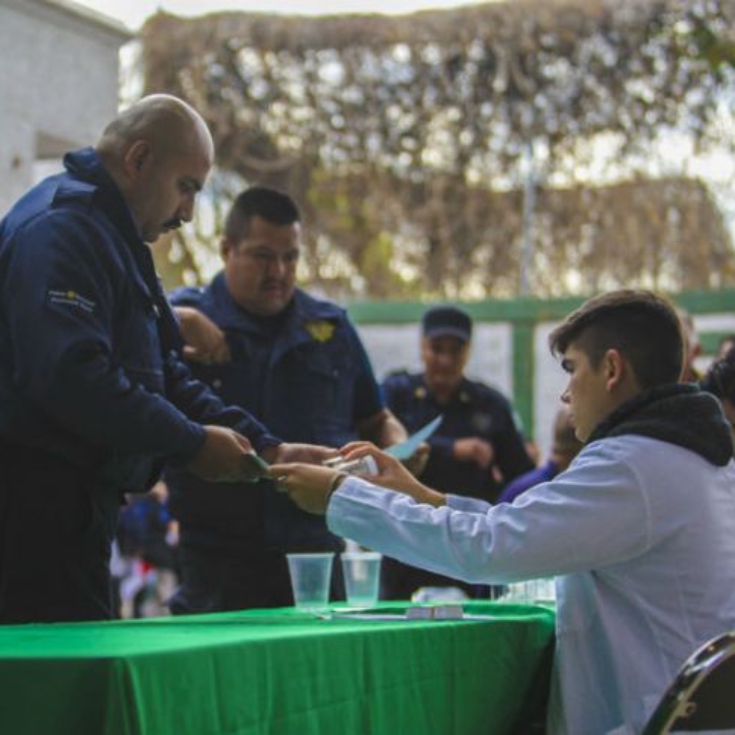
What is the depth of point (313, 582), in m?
3.580
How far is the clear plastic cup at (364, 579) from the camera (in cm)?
386.9
